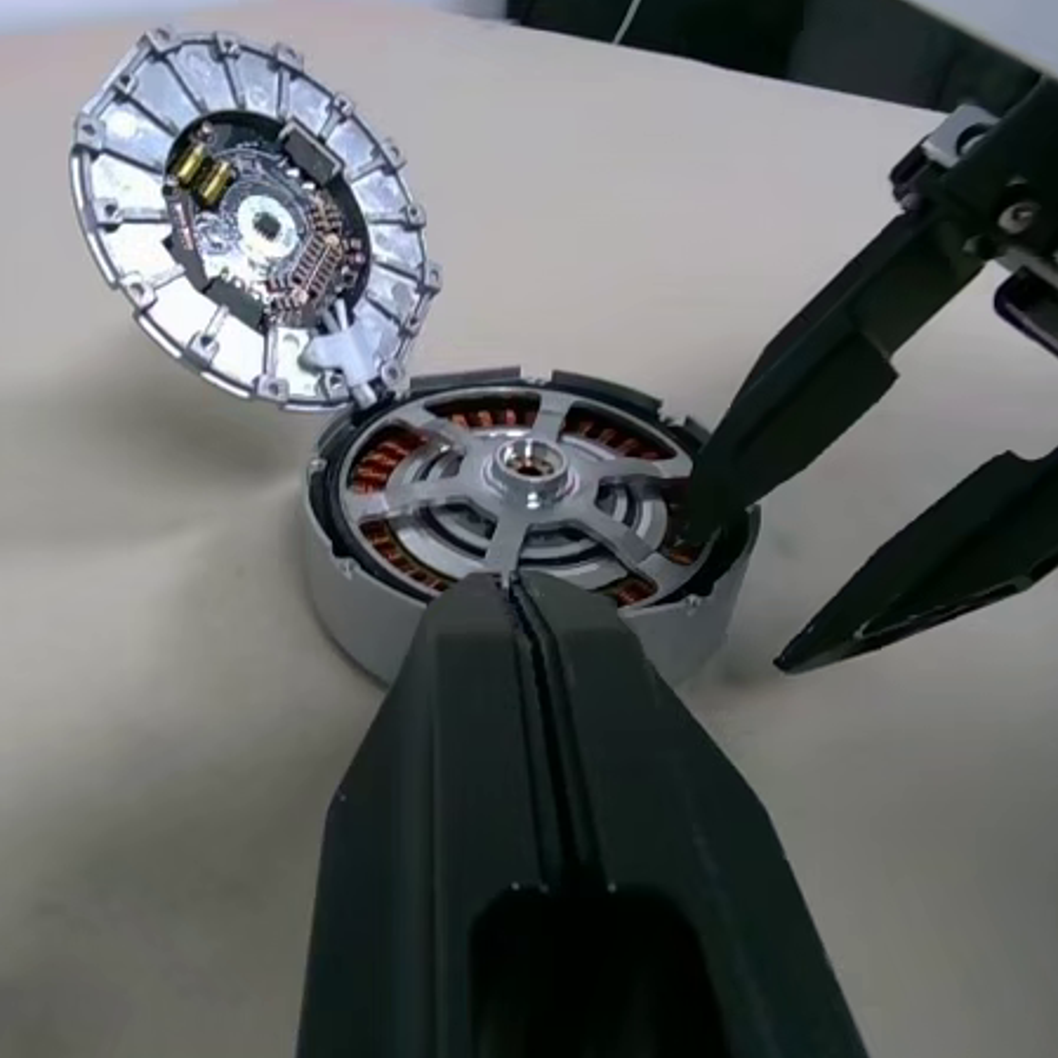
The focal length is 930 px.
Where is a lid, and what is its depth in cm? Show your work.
Pixel: (253, 220)
Opposite edges: (103, 90), (406, 352)
Span in pixels = √((406 - 103)² + (352 - 90)²) = 401 px
Physical span ≈ 8.4 cm
Depth = focal length × physical span / span in pixels = 930 × 8.4 / 401 = 19.5 cm
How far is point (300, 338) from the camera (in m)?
0.204
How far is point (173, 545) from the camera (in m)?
0.209
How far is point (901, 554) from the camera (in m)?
0.160
